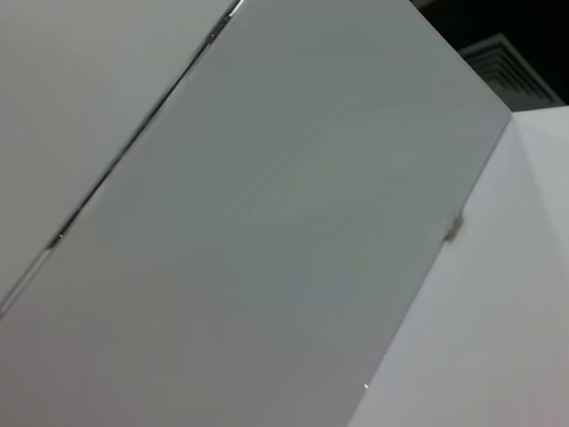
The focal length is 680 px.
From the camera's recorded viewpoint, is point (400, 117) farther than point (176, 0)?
Yes

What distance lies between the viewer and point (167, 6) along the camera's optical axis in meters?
0.75

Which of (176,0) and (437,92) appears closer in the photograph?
(176,0)

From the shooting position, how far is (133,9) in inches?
29.04

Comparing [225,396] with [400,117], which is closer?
[225,396]

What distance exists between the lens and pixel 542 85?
2865mm

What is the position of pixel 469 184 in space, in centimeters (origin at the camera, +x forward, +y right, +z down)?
(91.7, 25.0, -4.0)

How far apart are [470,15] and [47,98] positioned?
2440mm

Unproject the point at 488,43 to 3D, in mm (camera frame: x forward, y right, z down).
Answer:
(2830, 853, -712)

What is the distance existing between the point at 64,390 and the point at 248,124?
1.108ft

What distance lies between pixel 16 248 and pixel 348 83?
1.384ft

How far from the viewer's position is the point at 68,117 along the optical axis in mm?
703

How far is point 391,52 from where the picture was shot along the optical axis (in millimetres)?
863

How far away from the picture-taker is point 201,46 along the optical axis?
76.1 centimetres

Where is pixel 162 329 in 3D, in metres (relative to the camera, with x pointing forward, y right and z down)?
(0.726, -0.128, 0.122)

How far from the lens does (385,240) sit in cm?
85.4

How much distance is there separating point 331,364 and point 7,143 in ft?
1.42

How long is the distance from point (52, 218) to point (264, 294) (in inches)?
9.55

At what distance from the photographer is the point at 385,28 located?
860 mm

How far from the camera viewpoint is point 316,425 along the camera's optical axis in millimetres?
800

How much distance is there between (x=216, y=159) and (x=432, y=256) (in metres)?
0.32
